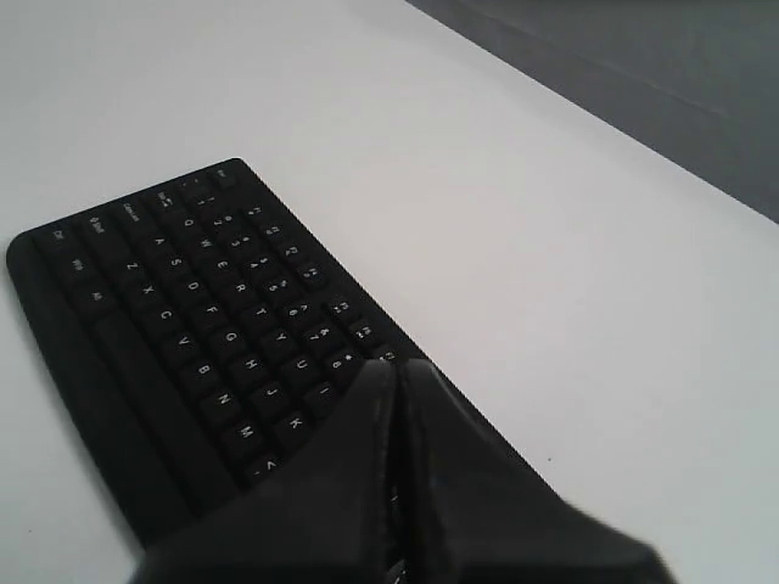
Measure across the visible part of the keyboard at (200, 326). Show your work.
Real size ≈ 14.8 cm
Edges: (64, 402), (330, 254)
Size in the image = √((330 − 64)² + (402 − 254)²) = 304 px
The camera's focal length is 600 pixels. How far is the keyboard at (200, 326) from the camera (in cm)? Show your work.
Distance from the camera = focal length × real size ÷ size in the image = 600 × 14.8 ÷ 304 = 29.2 cm
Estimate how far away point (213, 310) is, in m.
0.30
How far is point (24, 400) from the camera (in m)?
0.28
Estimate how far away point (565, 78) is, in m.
0.98
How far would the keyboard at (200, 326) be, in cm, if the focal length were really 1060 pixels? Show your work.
Distance from the camera = focal length × real size ÷ size in the image = 1060 × 14.8 ÷ 304 = 51.6 cm
